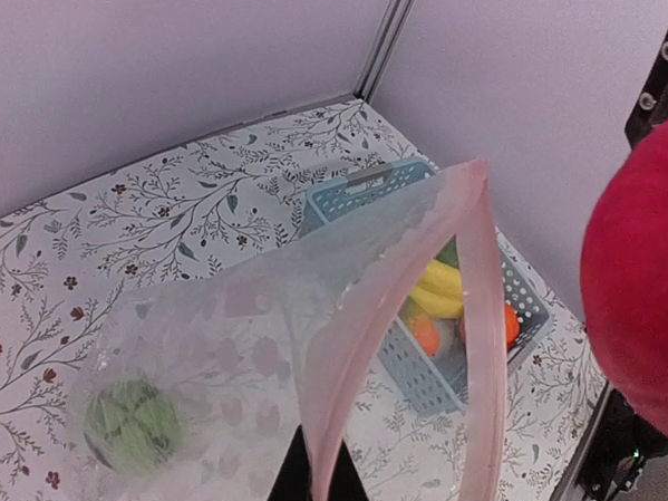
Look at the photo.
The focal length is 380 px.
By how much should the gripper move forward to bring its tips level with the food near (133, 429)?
That'd be 12.0 cm.
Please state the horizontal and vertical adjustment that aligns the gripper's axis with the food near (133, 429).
It's 16.0 cm left and 17.6 cm down in the gripper's frame.
